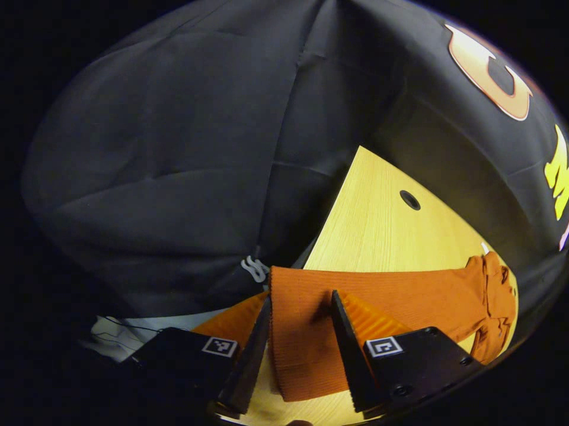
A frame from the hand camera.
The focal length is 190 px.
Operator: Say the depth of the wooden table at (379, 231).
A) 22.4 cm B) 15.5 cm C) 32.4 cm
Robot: A
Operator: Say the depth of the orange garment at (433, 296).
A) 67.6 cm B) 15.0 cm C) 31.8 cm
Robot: B
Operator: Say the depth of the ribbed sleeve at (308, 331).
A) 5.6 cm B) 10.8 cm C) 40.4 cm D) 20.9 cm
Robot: B
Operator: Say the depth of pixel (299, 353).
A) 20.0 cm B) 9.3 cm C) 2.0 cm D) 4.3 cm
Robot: B
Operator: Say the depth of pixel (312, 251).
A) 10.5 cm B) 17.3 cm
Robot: B
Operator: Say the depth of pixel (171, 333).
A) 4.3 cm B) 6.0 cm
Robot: B
